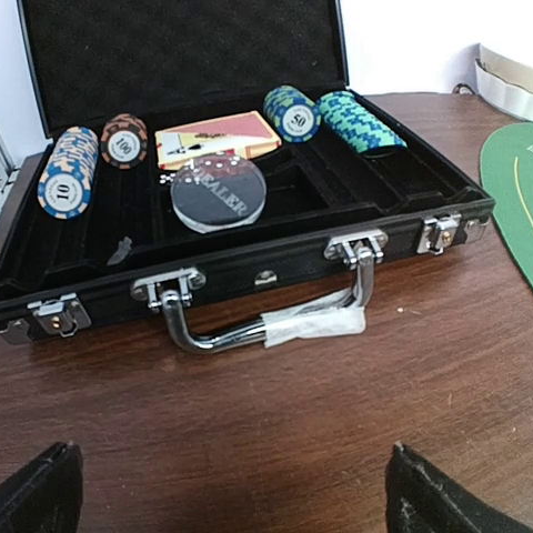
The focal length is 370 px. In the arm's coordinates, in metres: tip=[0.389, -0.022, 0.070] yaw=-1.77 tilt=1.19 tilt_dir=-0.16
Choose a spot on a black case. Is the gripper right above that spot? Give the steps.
Black case: pixel (179, 61)
Going straight down, the gripper lands at: (244, 503)
Error right in the image ~ -0.046 m
Error up in the image ~ 0.319 m
Image right, in the arm's axes = (cos(yaw), sin(yaw)) = (cos(-1.77), sin(-1.77)) = (-0.198, -0.980)
Image up, in the arm's axes = (-sin(yaw), cos(yaw)) = (0.980, -0.198)
Move = error right * image right + error up * image up = -0.046 * (-0.198, -0.980) + 0.319 * (0.980, -0.198) = (0.322, -0.018) m
New position = tip + move = (0.389, -0.022) + (0.322, -0.018) = (0.711, -0.040) m
Distance to move = sqrt(0.322**2 + (-0.018)**2) = 0.323 m
Lined up (within 0.02 m)? 0.323 >= 0.02, so no
